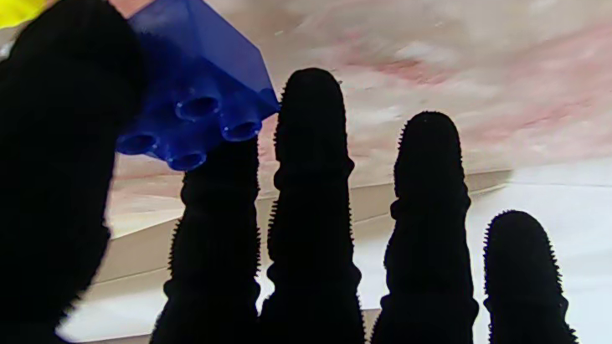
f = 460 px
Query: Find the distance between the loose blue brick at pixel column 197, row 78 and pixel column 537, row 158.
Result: About 40.8cm apart.
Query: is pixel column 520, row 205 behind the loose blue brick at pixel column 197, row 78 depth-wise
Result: yes
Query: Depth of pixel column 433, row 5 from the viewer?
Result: Approximately 19.8cm.
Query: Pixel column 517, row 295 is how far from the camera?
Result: About 12.7cm.
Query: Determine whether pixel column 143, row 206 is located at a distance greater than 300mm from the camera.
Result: yes
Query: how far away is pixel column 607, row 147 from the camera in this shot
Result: Around 40.1cm.
